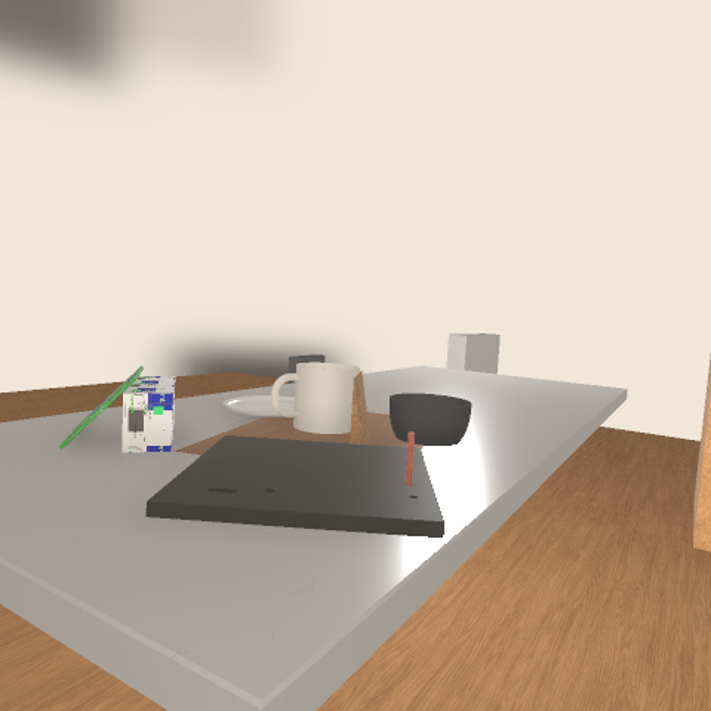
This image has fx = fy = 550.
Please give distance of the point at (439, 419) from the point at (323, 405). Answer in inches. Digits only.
5.8
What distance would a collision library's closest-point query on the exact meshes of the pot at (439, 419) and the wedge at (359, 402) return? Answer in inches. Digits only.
1.1
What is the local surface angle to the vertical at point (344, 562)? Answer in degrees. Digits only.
90
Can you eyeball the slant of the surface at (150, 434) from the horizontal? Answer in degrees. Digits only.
90
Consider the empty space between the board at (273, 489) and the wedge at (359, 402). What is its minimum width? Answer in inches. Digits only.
0.3
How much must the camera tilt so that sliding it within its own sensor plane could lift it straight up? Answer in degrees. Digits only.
5
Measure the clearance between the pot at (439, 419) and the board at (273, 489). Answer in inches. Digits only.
2.2
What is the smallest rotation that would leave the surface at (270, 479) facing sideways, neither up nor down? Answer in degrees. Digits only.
90
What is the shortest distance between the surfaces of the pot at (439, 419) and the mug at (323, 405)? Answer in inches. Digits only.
1.7
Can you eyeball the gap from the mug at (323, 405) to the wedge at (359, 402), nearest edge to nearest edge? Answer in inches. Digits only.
0.6
